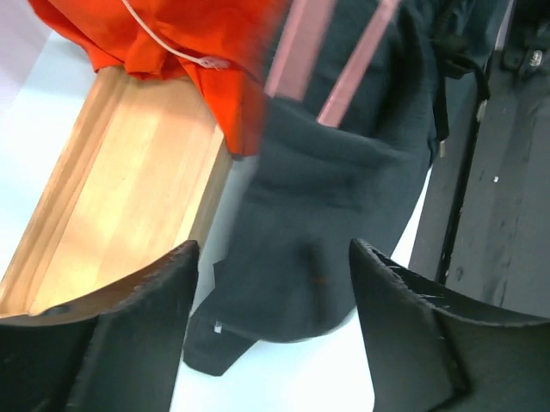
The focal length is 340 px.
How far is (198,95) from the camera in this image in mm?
521

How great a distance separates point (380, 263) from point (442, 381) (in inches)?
1.87

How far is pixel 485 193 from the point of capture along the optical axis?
1.320ft

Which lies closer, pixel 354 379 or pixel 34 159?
pixel 354 379

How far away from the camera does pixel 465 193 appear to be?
1.341 ft

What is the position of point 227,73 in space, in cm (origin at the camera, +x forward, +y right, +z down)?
(45.6, -6.4, -17.9)

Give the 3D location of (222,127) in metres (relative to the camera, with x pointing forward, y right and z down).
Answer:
(0.434, -0.068, -0.101)

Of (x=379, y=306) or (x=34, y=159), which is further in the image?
(x=34, y=159)

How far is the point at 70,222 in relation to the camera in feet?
1.650

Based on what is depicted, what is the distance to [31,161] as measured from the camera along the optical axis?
0.556 meters

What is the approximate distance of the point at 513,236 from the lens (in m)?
0.381

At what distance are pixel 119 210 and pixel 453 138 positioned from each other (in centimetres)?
47.5

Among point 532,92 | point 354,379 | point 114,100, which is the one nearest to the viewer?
point 354,379

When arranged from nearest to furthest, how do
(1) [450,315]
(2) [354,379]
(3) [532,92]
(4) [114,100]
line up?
(1) [450,315], (2) [354,379], (3) [532,92], (4) [114,100]

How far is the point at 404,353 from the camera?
0.087 m

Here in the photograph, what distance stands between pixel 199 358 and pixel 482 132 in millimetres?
449

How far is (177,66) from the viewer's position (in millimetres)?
509

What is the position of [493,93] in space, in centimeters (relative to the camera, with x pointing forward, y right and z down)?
(43.3, 28.5, -14.7)

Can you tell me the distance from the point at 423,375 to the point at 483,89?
0.469 metres

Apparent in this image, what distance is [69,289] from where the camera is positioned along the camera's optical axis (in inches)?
18.62

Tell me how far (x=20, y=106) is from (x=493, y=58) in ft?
2.492

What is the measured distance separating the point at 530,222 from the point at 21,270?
0.648m

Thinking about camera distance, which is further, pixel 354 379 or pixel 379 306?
pixel 354 379
